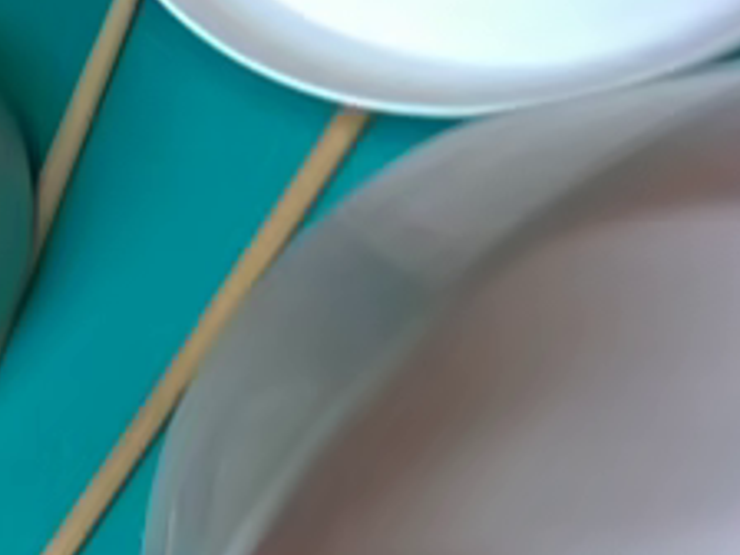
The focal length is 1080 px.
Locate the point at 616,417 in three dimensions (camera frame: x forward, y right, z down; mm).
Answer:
(133, 27, 16)

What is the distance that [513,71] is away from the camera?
0.227 meters

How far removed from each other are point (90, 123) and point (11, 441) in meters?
0.083

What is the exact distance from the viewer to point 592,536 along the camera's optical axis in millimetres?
139

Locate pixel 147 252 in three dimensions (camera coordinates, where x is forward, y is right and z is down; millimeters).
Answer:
(256, -54, -6)

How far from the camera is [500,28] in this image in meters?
0.233

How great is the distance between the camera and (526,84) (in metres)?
0.222

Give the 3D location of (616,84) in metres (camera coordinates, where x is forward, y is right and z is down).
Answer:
(0.219, 0.045, -0.037)

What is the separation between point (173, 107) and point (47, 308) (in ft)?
0.194

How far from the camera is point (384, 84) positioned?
223mm

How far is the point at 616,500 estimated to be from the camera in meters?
0.137

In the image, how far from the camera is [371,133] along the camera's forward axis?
245 mm

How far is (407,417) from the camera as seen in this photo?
125 mm

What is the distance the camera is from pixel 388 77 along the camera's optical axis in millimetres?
226
